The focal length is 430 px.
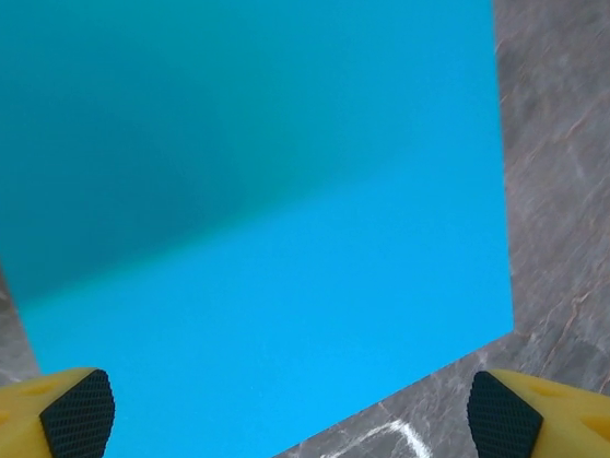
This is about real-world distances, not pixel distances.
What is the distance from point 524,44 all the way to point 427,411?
166 mm

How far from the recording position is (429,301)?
0.183 meters

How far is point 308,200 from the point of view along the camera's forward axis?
149mm

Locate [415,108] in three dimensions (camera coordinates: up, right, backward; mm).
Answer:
(46, 42, -165)

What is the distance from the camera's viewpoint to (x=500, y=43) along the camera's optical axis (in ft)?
0.595

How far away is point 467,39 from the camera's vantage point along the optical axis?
17.3 centimetres

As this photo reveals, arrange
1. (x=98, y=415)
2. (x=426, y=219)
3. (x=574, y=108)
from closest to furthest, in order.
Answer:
(x=98, y=415) < (x=426, y=219) < (x=574, y=108)

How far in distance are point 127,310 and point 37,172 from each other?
0.046m

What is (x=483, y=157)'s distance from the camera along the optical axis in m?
0.187

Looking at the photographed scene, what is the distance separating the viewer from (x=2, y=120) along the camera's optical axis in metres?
0.105

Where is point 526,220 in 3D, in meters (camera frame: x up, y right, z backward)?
(0.004, 0.104, -0.206)

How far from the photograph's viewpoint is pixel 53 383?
80 mm

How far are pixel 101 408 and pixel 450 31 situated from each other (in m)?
0.171

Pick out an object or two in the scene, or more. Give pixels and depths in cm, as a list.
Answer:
- sheet [258,185]: 14.0 cm

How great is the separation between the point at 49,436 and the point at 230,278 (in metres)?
0.075

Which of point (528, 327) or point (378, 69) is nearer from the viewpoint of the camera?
point (378, 69)

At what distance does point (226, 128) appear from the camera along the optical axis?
132mm

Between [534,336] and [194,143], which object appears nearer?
[194,143]
